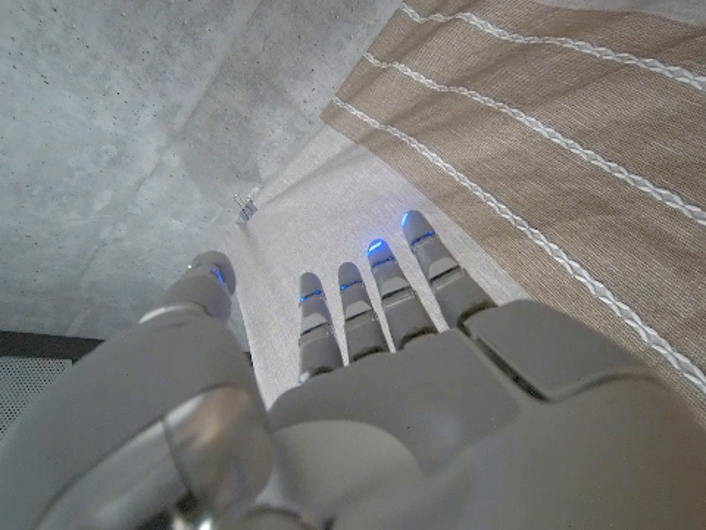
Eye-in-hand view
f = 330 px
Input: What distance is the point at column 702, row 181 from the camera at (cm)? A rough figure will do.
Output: 33 centimeters
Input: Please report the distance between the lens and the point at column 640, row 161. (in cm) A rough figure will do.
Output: 37 centimeters
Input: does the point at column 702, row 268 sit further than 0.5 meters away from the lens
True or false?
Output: false
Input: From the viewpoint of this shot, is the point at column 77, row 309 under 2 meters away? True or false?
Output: true
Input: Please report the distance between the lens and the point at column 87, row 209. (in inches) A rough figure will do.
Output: 34 inches
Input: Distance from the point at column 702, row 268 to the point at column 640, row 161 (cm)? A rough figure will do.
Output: 13 centimeters
